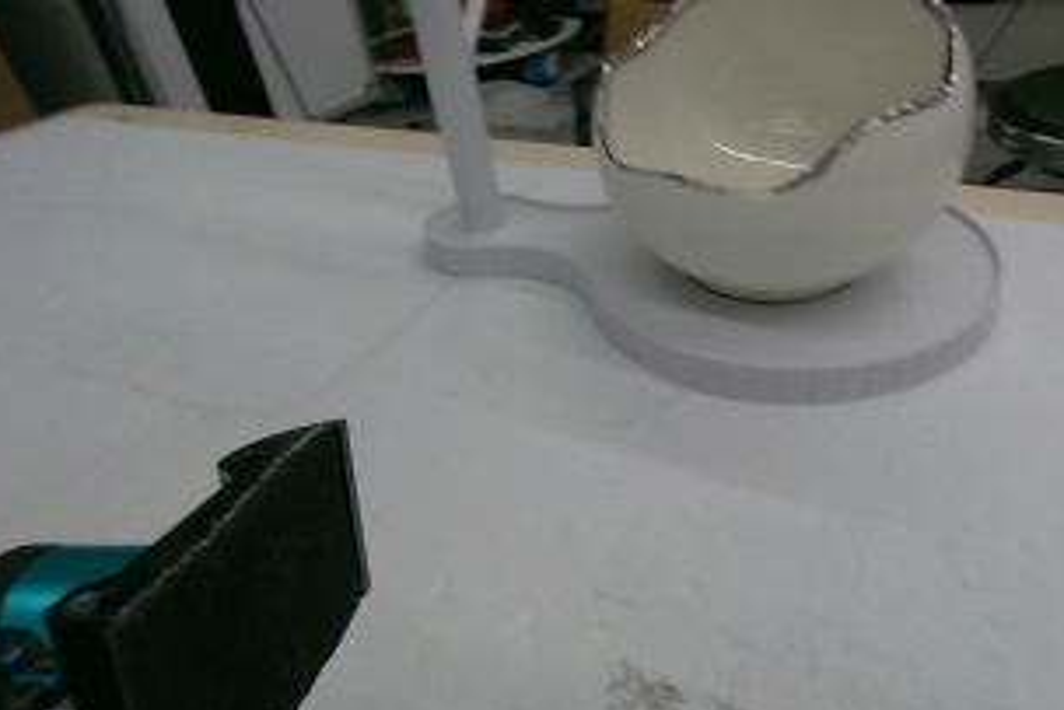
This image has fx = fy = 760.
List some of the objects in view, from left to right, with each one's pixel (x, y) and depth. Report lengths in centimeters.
1. white ceramic bowl: [757, 148]; 32.4 cm
2. white plastic stand: [929, 309]; 28.3 cm

